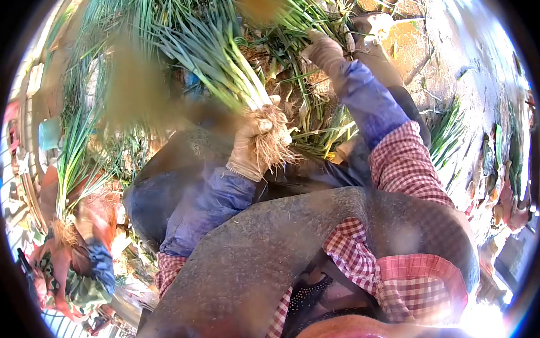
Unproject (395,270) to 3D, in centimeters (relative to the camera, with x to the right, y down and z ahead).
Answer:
(10.5, 8.5, 10.3)

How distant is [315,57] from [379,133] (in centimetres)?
36.1

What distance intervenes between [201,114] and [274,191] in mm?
408

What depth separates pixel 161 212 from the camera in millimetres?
300

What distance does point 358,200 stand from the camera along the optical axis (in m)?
0.18

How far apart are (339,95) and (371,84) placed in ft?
0.25

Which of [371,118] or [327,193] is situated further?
[371,118]

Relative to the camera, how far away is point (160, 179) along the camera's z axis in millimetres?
325

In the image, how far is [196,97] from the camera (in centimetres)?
57.2

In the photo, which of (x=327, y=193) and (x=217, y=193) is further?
(x=217, y=193)

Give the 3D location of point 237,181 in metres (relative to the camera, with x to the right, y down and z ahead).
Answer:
(-0.056, 0.021, 0.301)

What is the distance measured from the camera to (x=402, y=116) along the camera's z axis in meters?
0.26

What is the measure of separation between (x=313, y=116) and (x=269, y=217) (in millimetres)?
483

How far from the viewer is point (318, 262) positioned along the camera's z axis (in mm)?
169

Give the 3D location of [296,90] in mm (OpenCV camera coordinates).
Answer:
(94, -279, 583)

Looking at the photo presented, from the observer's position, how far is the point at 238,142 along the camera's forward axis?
0.957ft

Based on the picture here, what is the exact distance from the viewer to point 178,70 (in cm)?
52.6

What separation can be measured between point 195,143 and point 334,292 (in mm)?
650

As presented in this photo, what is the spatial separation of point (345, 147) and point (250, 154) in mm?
287

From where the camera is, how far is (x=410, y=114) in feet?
1.05
